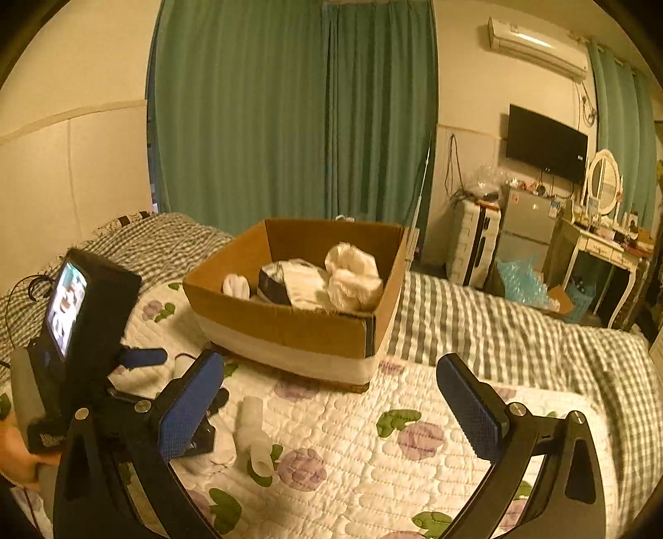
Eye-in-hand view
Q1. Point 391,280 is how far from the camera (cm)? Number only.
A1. 22.8

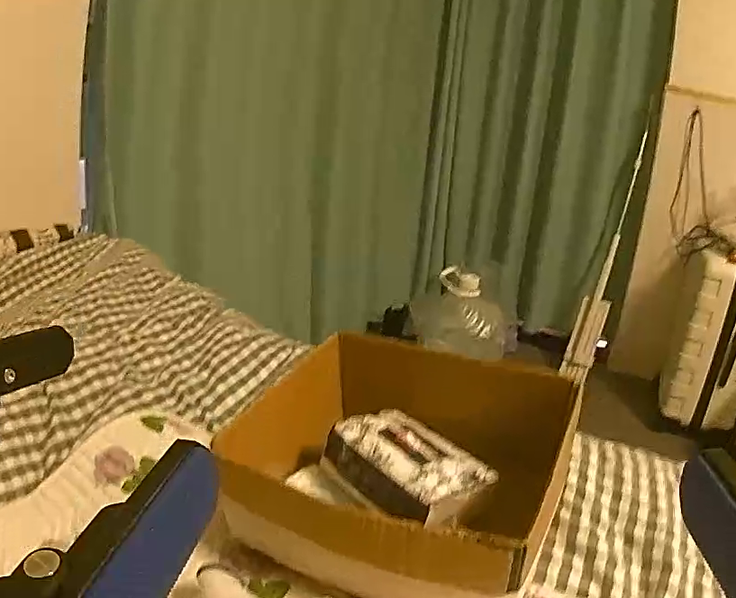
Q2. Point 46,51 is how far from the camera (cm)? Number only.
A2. 79.3

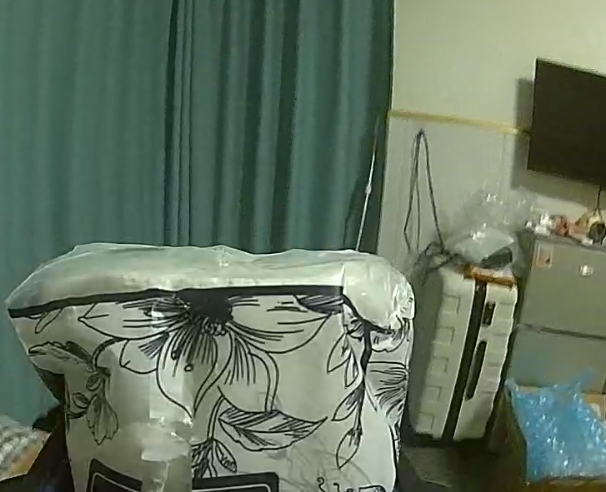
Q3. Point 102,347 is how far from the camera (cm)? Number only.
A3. 8.4

